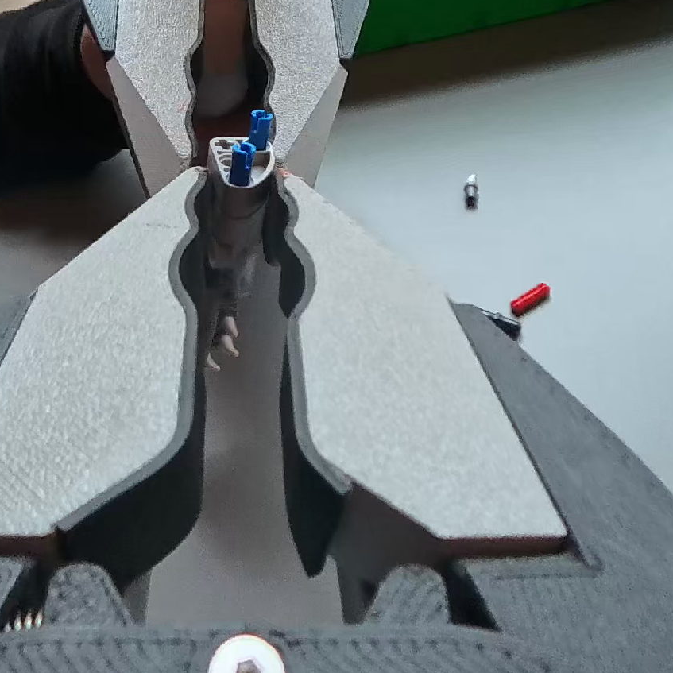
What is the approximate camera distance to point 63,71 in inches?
12.08

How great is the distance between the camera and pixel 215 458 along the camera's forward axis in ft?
0.733

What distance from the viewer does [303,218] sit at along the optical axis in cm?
11.4

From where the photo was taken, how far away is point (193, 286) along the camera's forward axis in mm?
110

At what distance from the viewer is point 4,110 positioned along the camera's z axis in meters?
0.323

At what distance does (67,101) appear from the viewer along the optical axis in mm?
318

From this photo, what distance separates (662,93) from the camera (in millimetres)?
311

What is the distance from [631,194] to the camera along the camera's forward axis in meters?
0.271

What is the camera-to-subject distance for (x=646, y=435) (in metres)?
0.206

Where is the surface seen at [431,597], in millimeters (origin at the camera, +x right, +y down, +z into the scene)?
(8, 23, 65)
